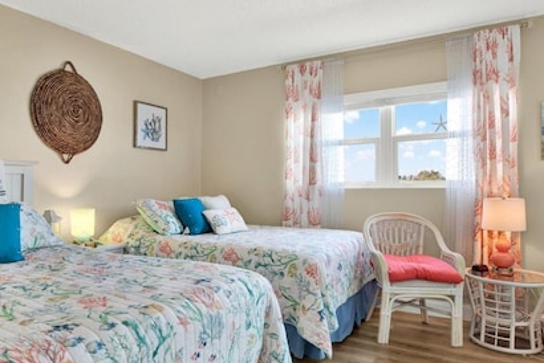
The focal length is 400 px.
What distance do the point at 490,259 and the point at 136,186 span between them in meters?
3.06

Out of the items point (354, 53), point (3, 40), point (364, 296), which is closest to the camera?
point (3, 40)

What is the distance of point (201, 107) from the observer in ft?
15.8

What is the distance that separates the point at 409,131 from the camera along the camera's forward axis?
3918 mm

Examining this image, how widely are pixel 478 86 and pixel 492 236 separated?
1.21m

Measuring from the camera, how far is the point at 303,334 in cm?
240

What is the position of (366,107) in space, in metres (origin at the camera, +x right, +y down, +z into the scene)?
(0.88, -0.70, 4.05)

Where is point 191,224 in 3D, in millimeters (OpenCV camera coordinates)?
(-710, 379, 3375)

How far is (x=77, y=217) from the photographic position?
2.95 m

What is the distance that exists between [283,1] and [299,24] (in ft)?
1.45

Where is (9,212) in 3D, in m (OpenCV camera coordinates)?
(-1.39, 0.16, 1.92)

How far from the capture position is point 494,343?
9.75 feet

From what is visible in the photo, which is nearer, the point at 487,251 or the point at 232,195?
the point at 487,251

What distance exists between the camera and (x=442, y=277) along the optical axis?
9.60 feet

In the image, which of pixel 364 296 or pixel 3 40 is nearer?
pixel 3 40

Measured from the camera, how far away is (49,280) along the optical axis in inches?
58.2

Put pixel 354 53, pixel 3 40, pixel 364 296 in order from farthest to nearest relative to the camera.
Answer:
pixel 354 53 > pixel 364 296 > pixel 3 40

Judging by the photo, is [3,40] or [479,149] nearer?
[3,40]

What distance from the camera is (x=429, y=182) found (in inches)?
150

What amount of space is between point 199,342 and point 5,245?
122 cm

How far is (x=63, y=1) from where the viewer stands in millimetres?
2689

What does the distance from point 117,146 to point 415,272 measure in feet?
8.98

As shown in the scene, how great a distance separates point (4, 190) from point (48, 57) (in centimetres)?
114
